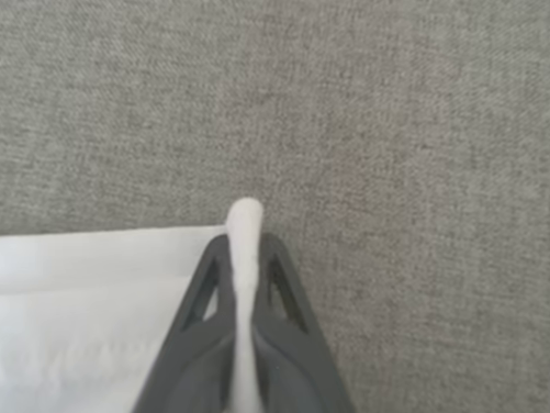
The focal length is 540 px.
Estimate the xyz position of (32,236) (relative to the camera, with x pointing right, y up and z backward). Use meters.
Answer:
(-0.046, -0.006, -0.101)

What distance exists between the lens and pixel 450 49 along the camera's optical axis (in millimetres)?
113

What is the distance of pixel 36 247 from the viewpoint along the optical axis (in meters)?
0.099

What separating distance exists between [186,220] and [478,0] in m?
0.078

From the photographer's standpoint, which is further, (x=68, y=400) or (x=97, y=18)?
(x=97, y=18)

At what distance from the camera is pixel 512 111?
4.34 inches

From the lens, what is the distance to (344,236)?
10.4cm

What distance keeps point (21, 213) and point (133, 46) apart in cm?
4.2

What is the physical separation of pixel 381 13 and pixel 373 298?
60 mm

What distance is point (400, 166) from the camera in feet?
0.352

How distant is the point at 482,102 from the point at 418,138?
0.051 feet

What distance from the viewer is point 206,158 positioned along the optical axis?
10.8 cm

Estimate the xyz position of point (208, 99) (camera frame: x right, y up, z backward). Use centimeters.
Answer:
(-1.4, 2.2, -11.1)

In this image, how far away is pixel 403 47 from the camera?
11.3cm

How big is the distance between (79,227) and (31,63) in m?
0.038

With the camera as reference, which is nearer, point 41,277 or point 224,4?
point 41,277

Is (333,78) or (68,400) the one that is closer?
(68,400)

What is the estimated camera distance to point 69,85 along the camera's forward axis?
0.111 meters

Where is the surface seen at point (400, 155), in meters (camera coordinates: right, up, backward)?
(0.025, 0.010, -0.108)

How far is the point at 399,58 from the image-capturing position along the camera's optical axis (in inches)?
4.44

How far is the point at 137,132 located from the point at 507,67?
0.255ft
